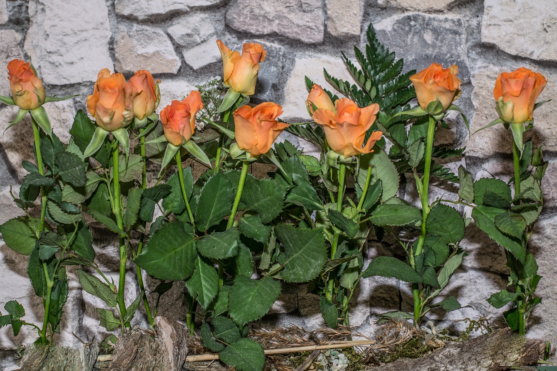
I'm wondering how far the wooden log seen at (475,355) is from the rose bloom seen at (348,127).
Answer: Approx. 29.4cm
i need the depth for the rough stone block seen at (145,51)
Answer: Approx. 85.8cm
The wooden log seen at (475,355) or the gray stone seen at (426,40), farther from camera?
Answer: The gray stone
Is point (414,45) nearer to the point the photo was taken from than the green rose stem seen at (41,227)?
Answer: No
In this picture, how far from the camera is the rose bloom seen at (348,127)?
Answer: Approx. 60.1cm
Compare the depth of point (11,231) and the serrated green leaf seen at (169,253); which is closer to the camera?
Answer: The serrated green leaf seen at (169,253)
